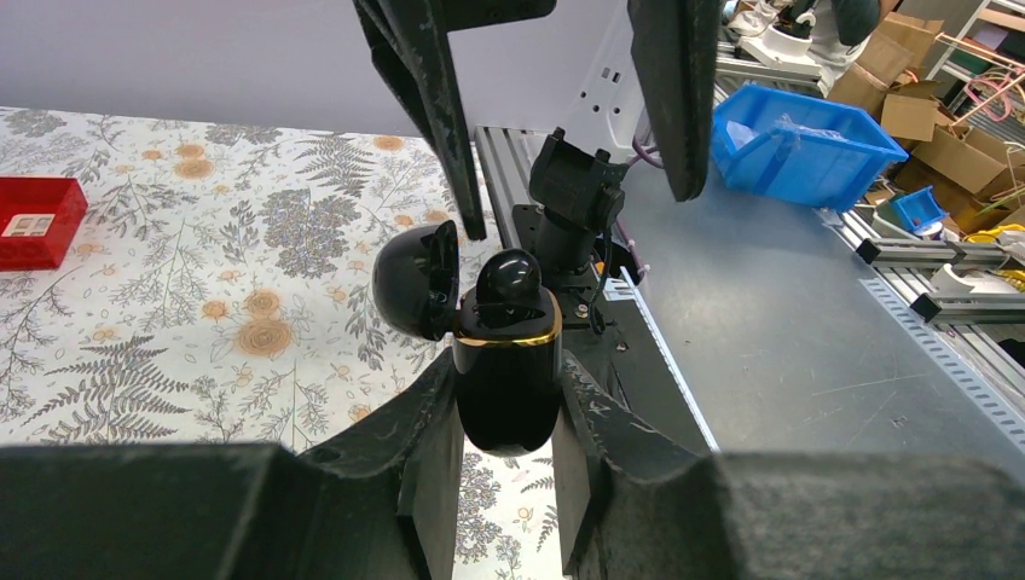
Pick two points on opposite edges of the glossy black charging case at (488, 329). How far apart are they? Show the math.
Actual size ≈ 5.1 cm
Edge pixels: (415, 228), (555, 422)
Size in pixels = √((555 − 415)² + (422 − 228)²) = 239 px
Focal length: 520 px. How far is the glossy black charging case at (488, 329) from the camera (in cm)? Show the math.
Distance = focal length × actual size ÷ size in pixels = 520 × 5.1 ÷ 239 = 11.1 cm
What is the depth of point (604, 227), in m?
0.496
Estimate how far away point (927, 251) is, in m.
0.733
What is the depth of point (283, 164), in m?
0.633
